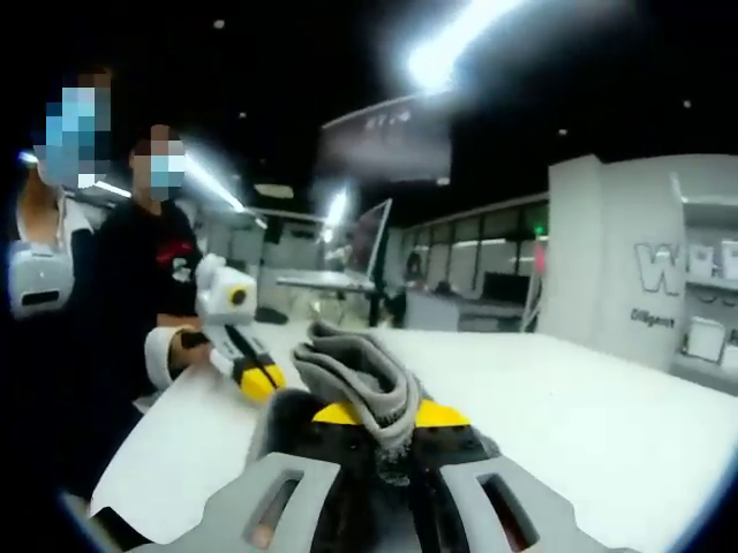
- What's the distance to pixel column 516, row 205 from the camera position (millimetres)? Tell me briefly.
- The range from the camera to pixel column 516, row 205 is 3510 mm.
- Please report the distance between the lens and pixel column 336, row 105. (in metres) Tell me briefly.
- Seen from the camera, pixel column 336, row 105 lies at a depth of 2.074 m.
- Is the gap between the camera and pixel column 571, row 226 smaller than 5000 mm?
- yes
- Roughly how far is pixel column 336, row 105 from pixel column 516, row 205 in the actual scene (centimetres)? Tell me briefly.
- Between pixel column 336, row 105 and pixel column 516, row 205, the distance is 314.0 cm.
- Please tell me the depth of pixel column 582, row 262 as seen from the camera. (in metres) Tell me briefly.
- Relative to the camera, pixel column 582, row 262 sits at a depth of 2.003 m.
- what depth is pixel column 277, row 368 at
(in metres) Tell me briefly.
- The z-distance from the camera to pixel column 277, row 368 is 0.267 m.
